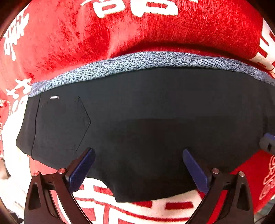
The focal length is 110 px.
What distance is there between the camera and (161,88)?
161 millimetres

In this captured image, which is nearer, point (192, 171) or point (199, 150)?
point (192, 171)

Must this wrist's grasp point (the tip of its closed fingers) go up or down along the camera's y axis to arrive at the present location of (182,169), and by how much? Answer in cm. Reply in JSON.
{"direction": "down", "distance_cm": 3.6}

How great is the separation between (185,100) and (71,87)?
0.221 metres

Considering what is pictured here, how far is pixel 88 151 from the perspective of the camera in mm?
99

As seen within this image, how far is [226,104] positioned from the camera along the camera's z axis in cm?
13.8

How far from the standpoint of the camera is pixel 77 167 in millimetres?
73

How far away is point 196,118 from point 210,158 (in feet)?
0.210

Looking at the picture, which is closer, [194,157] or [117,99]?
[194,157]

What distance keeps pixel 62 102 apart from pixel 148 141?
191 mm

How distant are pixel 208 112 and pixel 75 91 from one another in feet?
0.813

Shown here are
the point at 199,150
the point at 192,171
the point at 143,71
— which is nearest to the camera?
the point at 192,171

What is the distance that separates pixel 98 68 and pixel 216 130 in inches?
9.22

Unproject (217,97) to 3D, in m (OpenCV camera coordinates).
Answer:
(0.139, -0.033, 0.144)

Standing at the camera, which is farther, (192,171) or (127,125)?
(127,125)

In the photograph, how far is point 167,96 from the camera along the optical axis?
0.513ft

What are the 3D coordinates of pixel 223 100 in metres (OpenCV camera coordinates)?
(0.151, -0.028, 0.141)

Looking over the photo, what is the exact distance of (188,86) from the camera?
15.6 centimetres

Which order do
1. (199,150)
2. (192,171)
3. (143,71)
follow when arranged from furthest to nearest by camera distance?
1. (143,71)
2. (199,150)
3. (192,171)

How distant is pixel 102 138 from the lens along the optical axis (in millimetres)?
150

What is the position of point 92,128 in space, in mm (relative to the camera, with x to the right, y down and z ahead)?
(-71, 18, 157)

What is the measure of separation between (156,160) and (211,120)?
0.103 metres

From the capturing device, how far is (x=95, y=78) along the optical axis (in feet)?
0.612

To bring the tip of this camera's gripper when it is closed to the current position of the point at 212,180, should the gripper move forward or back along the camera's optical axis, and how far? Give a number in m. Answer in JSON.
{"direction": "back", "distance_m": 0.077}

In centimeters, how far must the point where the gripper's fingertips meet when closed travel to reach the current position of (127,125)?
3.3

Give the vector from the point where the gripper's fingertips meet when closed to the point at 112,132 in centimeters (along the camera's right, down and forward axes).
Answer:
(-3.6, -1.1, 2.0)

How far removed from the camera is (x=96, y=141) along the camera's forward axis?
14.9 cm
